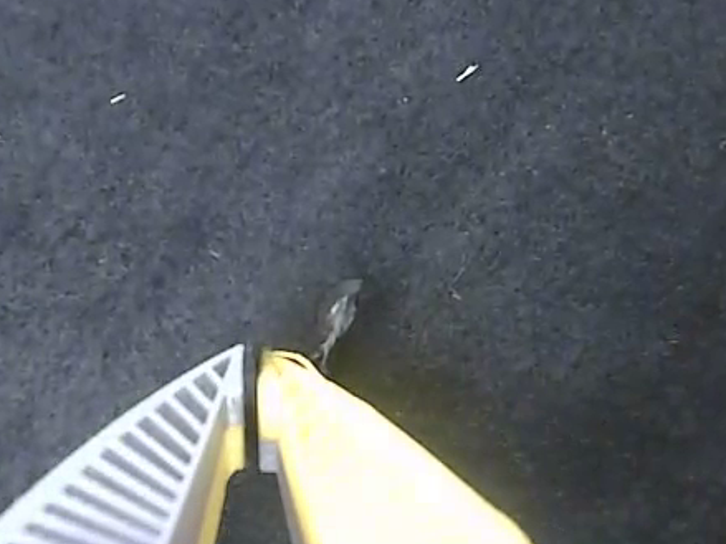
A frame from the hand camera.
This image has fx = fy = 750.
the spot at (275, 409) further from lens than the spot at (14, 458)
no

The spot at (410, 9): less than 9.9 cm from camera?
no

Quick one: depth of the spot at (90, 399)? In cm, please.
13.9 cm.

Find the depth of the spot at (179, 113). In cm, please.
Roughly 14.2 cm from the viewpoint.

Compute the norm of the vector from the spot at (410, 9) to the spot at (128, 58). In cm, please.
Straight line: 5.5 cm.

